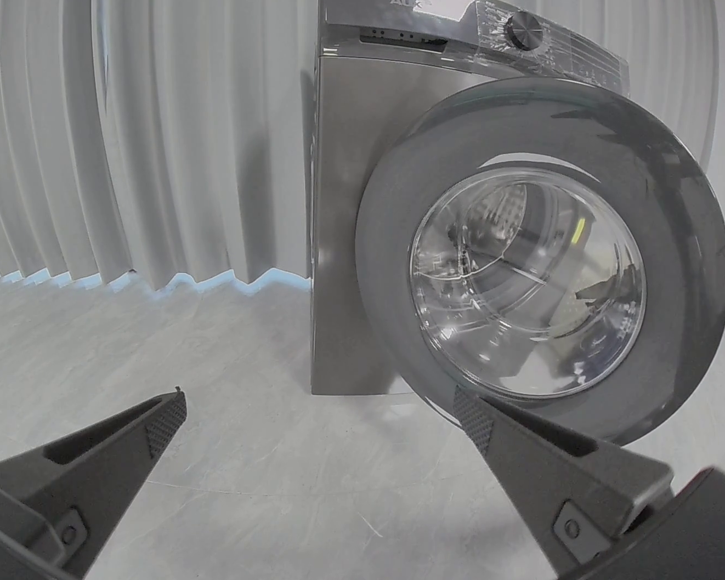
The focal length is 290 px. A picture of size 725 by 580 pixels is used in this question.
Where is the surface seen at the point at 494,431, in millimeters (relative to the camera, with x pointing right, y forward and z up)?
(43, 85, -45)

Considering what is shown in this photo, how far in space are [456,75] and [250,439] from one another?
79.7 cm

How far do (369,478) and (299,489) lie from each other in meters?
0.147

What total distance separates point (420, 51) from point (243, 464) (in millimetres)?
810

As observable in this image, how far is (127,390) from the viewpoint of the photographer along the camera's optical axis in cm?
60.0

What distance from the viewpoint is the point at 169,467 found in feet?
1.594

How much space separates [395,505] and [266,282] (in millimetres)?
874

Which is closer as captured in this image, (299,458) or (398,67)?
(398,67)

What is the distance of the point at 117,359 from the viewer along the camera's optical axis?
26.04 inches

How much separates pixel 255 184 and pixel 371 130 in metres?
0.625

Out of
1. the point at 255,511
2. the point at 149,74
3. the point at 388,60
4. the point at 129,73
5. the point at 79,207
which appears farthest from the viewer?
the point at 79,207

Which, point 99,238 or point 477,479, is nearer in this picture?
point 477,479

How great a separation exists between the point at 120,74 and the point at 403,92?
87.1cm

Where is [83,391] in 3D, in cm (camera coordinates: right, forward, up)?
(-74.7, 54.6, -31.5)

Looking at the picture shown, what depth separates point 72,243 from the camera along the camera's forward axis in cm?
76.6

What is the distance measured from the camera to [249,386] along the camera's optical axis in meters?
0.708

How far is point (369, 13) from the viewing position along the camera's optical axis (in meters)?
0.261

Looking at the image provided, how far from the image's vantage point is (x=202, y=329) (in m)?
0.839

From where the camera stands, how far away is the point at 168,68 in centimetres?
56.5

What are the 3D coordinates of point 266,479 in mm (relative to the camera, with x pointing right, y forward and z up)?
(-184, 527, -406)

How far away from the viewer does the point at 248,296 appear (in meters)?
1.010

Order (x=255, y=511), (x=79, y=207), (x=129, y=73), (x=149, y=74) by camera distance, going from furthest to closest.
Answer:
(x=79, y=207)
(x=149, y=74)
(x=129, y=73)
(x=255, y=511)

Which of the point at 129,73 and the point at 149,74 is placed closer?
the point at 129,73
